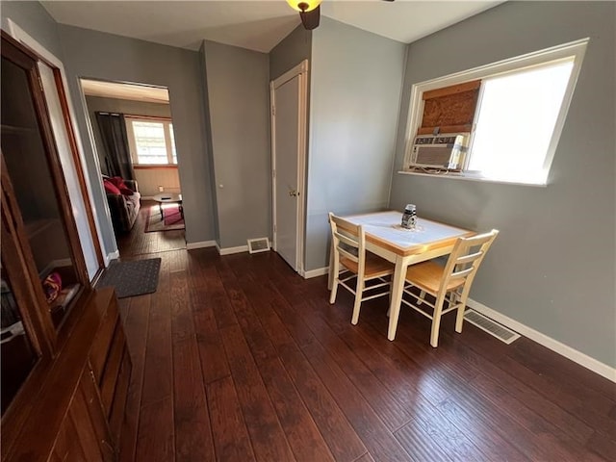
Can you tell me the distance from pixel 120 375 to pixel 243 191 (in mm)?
2375

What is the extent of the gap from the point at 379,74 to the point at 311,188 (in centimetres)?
133

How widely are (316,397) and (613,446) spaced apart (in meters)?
1.49

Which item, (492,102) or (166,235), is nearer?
(492,102)

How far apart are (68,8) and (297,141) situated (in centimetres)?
218

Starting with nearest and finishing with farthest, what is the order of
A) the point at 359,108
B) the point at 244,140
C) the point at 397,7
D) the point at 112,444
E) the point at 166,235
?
1. the point at 112,444
2. the point at 397,7
3. the point at 359,108
4. the point at 244,140
5. the point at 166,235

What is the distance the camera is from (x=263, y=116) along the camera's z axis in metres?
3.20

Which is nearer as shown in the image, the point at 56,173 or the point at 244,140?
the point at 56,173

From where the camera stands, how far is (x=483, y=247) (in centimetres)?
178

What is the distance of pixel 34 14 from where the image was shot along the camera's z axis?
79.7 inches

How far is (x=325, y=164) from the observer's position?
2.56 metres

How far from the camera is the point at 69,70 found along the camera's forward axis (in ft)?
8.41

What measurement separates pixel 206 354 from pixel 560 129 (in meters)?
2.85

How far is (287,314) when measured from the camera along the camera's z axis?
7.33 ft

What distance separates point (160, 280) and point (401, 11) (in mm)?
3313

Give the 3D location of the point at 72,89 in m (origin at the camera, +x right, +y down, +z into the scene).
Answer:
(-2.39, -1.44, 2.61)

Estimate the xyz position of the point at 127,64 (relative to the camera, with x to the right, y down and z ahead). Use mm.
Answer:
(-1936, -1781, 2758)

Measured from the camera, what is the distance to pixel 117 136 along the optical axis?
19.4ft

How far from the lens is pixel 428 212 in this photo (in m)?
2.64

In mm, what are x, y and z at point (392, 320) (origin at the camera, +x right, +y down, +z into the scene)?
(628, 663, 1916)

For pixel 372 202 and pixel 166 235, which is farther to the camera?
pixel 166 235

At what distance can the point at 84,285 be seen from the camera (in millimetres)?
1295

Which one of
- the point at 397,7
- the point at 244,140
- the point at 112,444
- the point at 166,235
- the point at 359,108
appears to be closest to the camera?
the point at 112,444
